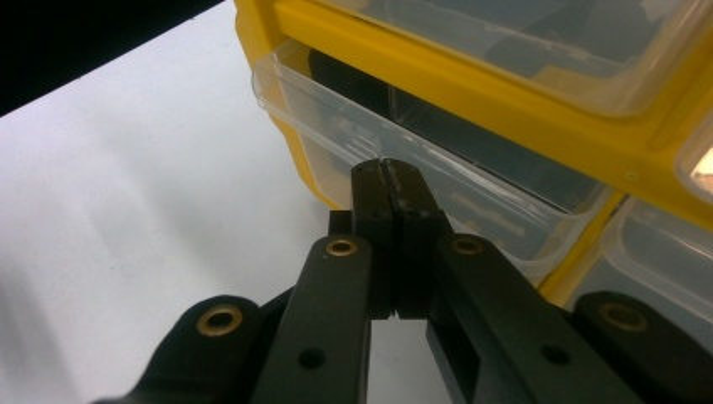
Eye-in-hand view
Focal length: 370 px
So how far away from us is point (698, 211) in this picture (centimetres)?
Somewhere near 7.2 centimetres.
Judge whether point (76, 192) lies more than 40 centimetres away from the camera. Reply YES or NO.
NO
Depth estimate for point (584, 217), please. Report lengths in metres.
Around 0.089 metres.
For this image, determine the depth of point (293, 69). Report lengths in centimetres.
About 14.6 centimetres.
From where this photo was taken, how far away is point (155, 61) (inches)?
Depth: 13.4 inches.
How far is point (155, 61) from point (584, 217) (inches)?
About 14.8 inches apart.
